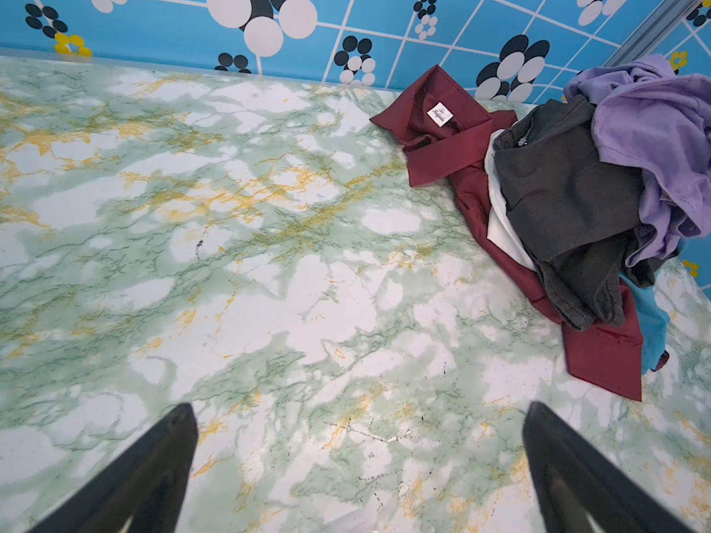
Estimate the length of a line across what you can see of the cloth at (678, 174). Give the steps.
Real size ≈ 22.1 cm
Opposite edges: (637, 60), (701, 236)
Size in the image = √((701 − 637)² + (236 − 60)²) = 187 px
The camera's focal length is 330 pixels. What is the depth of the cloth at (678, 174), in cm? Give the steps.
Distance = focal length × real size ÷ size in the image = 330 × 22.1 ÷ 187 = 39.0 cm
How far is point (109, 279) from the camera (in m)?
0.305
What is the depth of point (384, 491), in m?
0.290
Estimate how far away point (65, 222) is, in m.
0.316
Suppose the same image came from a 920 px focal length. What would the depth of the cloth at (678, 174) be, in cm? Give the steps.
Distance = focal length × real size ÷ size in the image = 920 × 22.1 ÷ 187 = 108.7 cm
